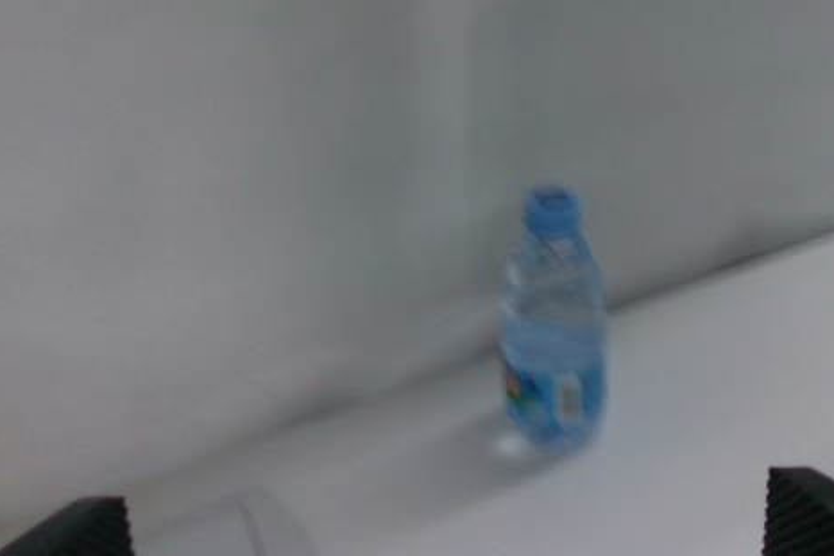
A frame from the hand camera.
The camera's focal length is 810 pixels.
Query: 8.2 cm of clearance, enough for the bottle at (555, 324)? Write 1 for yes and 0 for no.
Result: 1
Query: real length of the bottle at (555, 324), in centimetres? Number only.
Result: 14.4
Query: Tell me the distance from the camera to the bottle at (555, 324). Give it in centimetres. Number only.
Result: 42.1
